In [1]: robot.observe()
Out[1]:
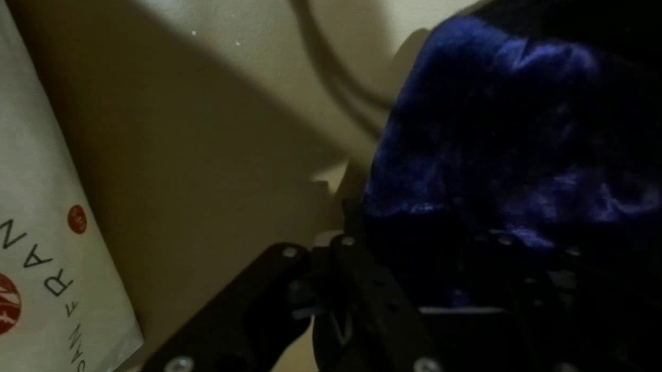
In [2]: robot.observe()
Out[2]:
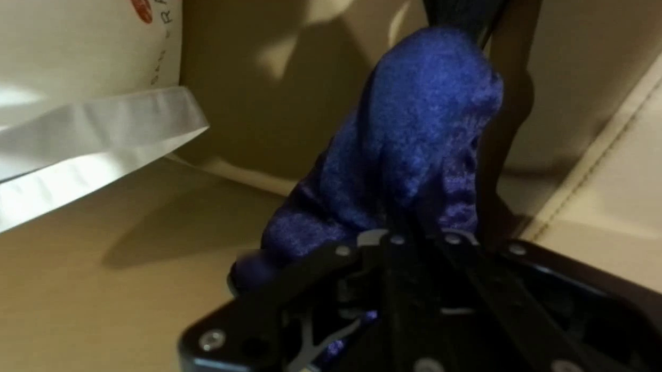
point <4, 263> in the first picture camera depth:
0.157 meters
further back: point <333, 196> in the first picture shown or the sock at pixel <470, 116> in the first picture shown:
point <333, 196> in the first picture shown
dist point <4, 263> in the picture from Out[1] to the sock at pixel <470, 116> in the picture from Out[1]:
0.194 meters
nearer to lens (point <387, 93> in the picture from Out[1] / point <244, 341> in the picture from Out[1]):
point <244, 341> in the picture from Out[1]
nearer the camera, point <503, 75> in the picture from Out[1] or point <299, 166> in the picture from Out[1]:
point <503, 75> in the picture from Out[1]
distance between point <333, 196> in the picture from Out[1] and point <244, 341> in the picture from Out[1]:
0.130 meters
